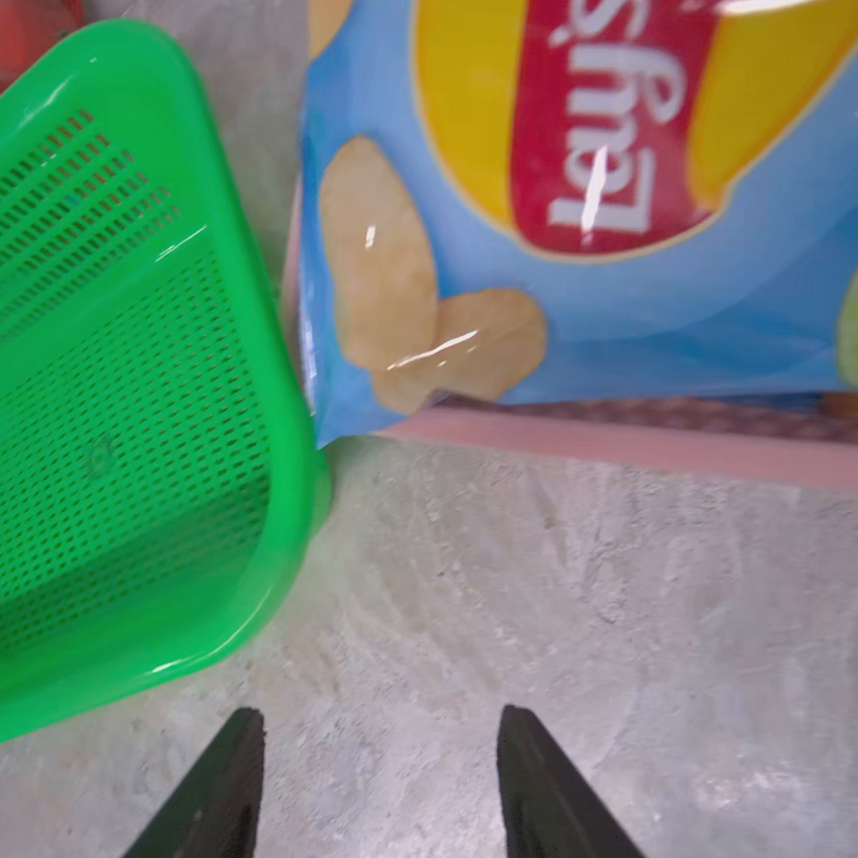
How far is the blue bag at [681, 224] from the tool's pointing line, up or down, in the wrist camera image? Use cm. A rough figure will do. Digits only. Use signs: + is up. Answer: 8
What's the approach distance from the fingertips to the blue bag at [681, 224]? Use cm. A rough figure will do. Digits only. Answer: 4
Looking at the image, how far left or right of the fingertips is the blue bag at [681, 224]? Use cm. A rough figure will do. Digits only. Positive means left. Answer: -6
